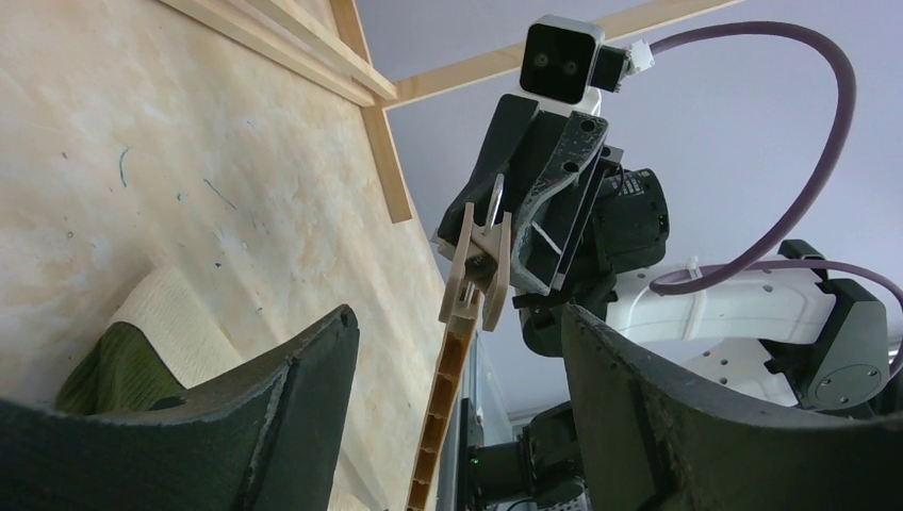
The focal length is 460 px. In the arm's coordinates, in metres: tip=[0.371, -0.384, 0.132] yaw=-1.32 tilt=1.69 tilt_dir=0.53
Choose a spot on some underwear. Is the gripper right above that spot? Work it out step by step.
Underwear: at (117, 367)
Spot straight below the gripper: (456, 315)
Error right in the picture ≈ -0.032 m
Error up in the picture ≈ -0.016 m
Picture right, in the arm's axes = (cos(yaw), sin(yaw)) = (cos(-1.32), sin(-1.32)) = (0.248, -0.969)
Picture up, in the arm's axes = (-sin(yaw), cos(yaw)) = (0.969, 0.248)
Move = error right × picture right + error up × picture up = -0.032 × (0.248, -0.969) + (-0.016) × (0.969, 0.248) = (-0.023, 0.027) m
Goal = tip + move = (0.371, -0.384) + (-0.023, 0.027) = (0.348, -0.357) m
Distance to move = √((-0.023)² + 0.027²) = 0.035 m
Lined up (within 0.02 m)? 0.035 ≥ 0.02, so no
